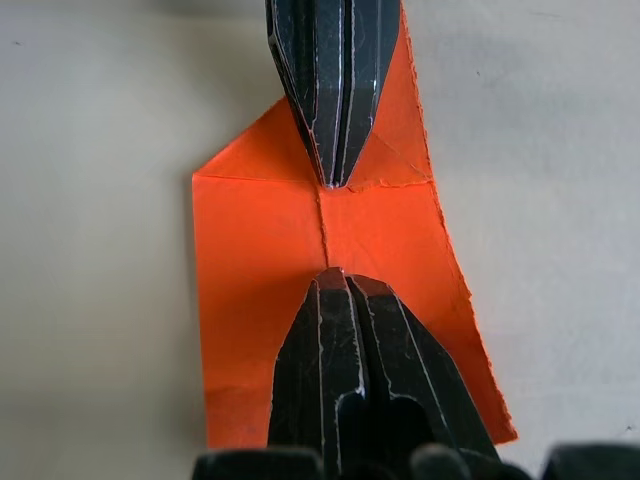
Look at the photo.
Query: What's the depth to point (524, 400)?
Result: 10.5 centimeters
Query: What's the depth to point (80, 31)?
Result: 11.9 centimeters
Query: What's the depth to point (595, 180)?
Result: 13.1 centimeters
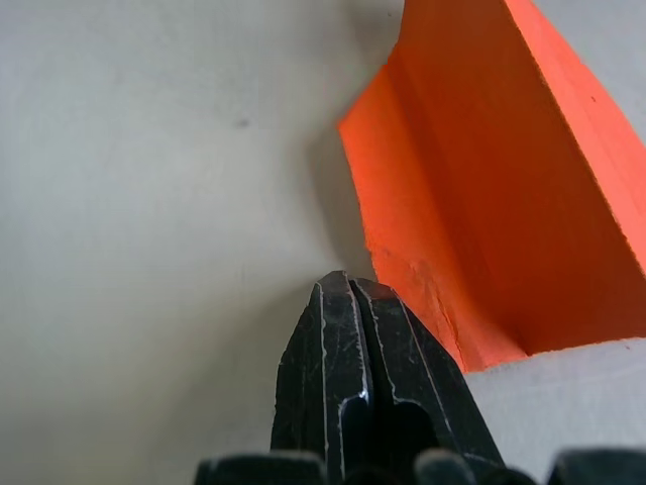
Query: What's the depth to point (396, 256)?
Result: 10.3 centimeters
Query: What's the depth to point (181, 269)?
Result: 10.1 centimeters
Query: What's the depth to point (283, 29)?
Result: 14.0 centimeters
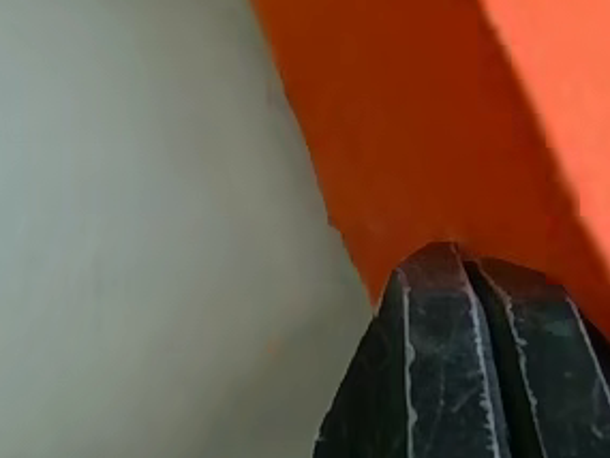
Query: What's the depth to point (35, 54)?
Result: 11.8 centimeters
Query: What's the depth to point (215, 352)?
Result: 10.5 centimeters
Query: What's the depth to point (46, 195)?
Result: 11.2 centimeters
